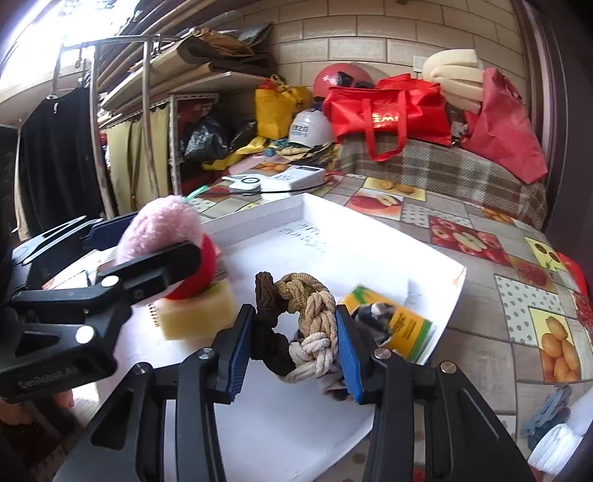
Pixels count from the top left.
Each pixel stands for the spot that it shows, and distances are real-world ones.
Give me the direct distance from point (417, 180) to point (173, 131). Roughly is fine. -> 101 cm
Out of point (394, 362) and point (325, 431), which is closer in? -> point (394, 362)
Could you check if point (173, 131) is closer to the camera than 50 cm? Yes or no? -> no
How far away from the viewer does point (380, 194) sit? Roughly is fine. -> 46 cm
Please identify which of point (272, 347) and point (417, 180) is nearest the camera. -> point (272, 347)
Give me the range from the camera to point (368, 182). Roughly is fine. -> 52 cm
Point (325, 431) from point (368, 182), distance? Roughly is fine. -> 53 cm
